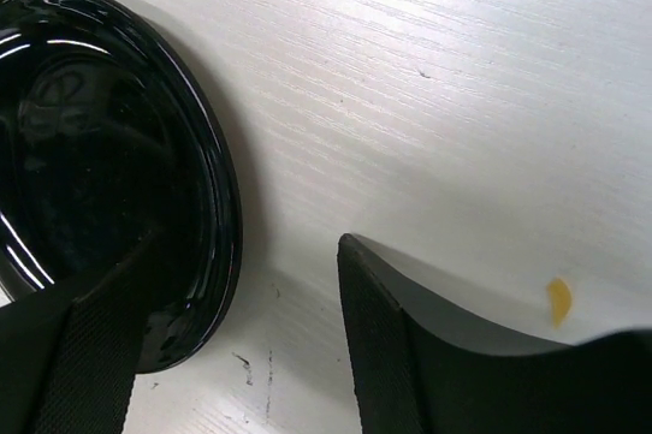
The gap from the gripper tips to the glossy black plate at pixel (x=87, y=161) is around 8 cm.
